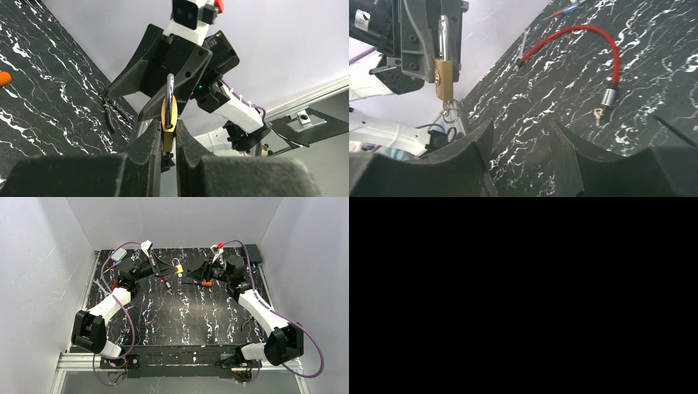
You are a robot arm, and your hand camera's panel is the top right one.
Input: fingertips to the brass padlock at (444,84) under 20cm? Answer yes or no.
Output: Yes
